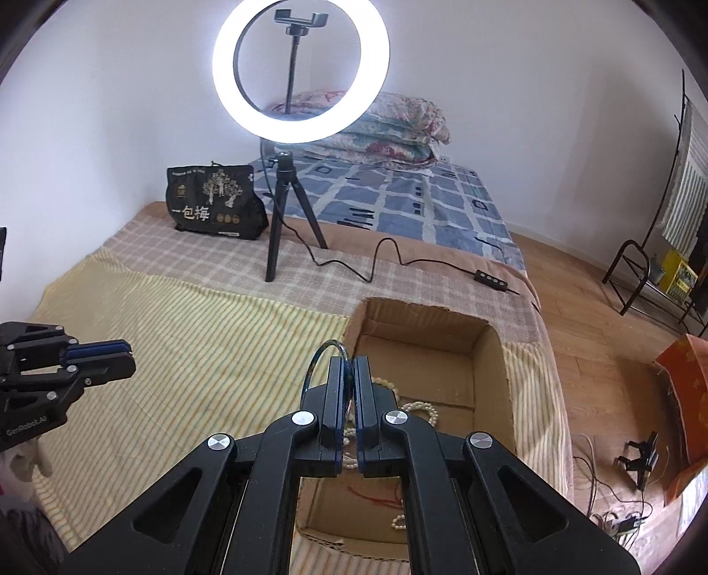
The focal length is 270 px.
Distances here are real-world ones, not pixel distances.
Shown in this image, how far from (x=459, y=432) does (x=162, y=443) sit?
0.32 metres

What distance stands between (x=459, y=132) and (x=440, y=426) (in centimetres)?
147.8

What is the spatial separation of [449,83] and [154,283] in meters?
1.53

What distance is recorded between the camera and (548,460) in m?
0.21

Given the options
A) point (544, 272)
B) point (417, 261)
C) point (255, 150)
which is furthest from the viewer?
point (544, 272)

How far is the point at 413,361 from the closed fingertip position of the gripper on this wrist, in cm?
20.6

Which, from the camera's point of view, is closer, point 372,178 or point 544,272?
point 372,178

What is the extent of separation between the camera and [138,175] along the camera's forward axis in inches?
20.07

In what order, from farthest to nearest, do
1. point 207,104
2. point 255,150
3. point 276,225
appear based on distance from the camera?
point 255,150, point 207,104, point 276,225

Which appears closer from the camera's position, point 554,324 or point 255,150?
point 554,324

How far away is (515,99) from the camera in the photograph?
0.96 m

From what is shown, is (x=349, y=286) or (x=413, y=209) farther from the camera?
(x=413, y=209)

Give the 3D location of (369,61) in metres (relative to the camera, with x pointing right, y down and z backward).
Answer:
(0.024, -0.263, -0.224)

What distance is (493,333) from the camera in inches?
11.21

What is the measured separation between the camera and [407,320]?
0.32m

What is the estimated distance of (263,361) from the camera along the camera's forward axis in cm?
30.6

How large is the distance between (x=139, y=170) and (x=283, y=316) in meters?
0.61

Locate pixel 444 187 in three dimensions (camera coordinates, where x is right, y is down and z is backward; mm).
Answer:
(371, -410, -944)

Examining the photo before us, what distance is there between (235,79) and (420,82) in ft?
4.12

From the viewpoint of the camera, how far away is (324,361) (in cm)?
31.3

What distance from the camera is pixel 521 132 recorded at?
1.07m

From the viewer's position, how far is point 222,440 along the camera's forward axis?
0.210 feet

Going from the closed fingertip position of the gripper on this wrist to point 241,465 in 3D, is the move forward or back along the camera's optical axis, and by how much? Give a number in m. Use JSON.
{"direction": "back", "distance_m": 0.069}

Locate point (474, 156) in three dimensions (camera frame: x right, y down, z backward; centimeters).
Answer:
(70.0, -76.7, -126.0)

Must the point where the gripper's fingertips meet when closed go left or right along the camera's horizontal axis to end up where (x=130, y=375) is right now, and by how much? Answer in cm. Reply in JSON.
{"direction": "left", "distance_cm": 14.7}

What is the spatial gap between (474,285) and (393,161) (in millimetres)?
746

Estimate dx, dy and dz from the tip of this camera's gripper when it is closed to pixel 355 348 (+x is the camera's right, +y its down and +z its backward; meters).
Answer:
(0.008, 0.028, -0.193)
